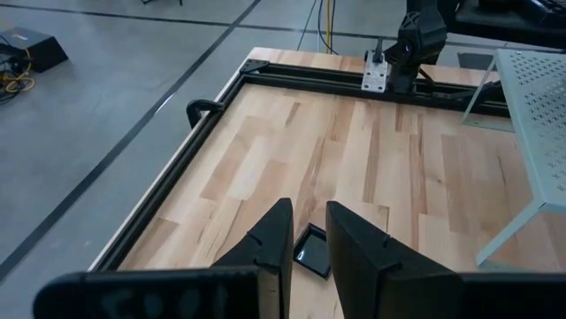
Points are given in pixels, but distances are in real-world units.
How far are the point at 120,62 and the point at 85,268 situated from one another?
2.036m

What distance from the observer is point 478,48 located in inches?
95.97

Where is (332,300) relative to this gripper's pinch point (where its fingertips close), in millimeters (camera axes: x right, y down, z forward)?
(49, 157, 254)

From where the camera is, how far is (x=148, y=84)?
2355 mm

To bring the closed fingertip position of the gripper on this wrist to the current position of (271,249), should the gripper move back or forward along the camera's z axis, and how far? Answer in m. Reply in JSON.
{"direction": "back", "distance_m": 0.041}

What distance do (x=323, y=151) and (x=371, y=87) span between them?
212mm

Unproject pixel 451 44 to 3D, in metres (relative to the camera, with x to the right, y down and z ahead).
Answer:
(1.484, -1.047, 2.537)

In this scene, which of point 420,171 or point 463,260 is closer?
point 463,260

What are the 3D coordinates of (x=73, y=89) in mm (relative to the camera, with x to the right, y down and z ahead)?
(-1763, -608, 2363)

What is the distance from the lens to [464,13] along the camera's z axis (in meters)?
0.793

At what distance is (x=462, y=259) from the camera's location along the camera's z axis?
1.280ft

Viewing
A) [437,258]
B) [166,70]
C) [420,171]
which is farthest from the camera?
[166,70]

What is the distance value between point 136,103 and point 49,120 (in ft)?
2.041

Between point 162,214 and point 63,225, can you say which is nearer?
point 162,214

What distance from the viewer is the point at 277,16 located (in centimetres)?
317.5

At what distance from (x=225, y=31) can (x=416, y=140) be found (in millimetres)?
2898

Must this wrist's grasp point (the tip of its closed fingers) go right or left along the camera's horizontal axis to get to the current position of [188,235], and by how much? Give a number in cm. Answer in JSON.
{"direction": "left", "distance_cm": 15.7}

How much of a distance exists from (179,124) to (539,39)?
1.859 meters

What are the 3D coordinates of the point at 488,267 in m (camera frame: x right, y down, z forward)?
(0.273, 0.141, 0.380)

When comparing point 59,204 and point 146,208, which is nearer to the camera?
point 146,208

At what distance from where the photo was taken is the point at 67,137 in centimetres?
194.5

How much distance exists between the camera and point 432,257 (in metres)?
0.394

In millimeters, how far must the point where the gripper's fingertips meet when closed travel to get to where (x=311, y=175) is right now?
397

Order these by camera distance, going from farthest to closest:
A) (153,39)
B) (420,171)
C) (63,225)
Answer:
(153,39) → (63,225) → (420,171)

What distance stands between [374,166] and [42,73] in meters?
3.224

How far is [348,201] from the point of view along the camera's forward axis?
0.464 meters

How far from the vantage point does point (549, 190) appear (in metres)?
0.282
